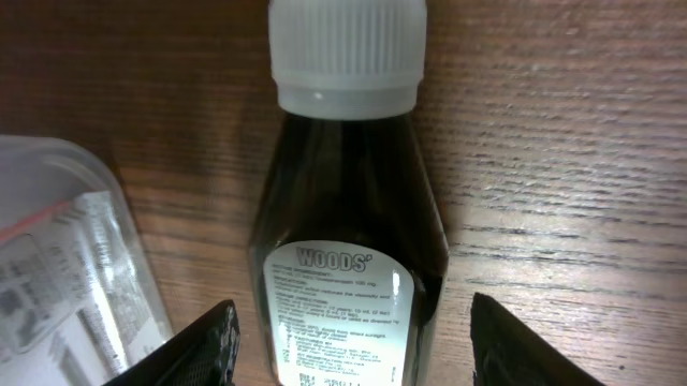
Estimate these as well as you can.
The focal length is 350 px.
* **the dark bottle at pixel (349, 241) camera depth:** 7.4 centimeters
* **the dark bottle at pixel (349, 241) alignment move from the tool axis:** 0.2 centimeters to the right; 3.1 centimeters up
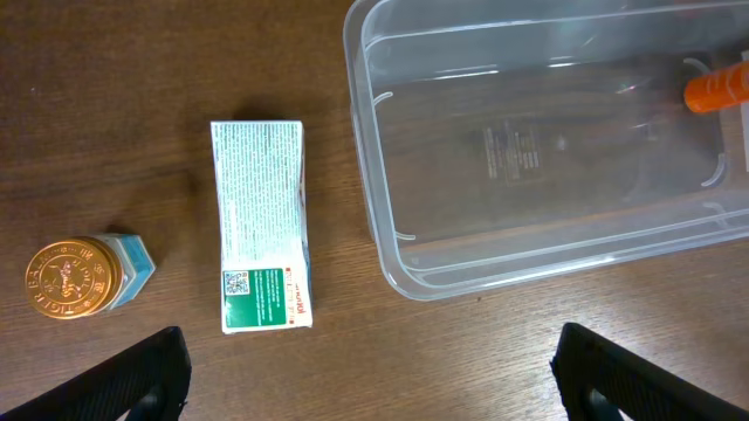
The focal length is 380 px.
* **the orange bottle at pixel (716, 91) camera depth:** 27.3 centimeters
* **the orange bottle at pixel (716, 91) alignment move from the tool axis:** 24.7 centimeters to the right; 3.0 centimeters up
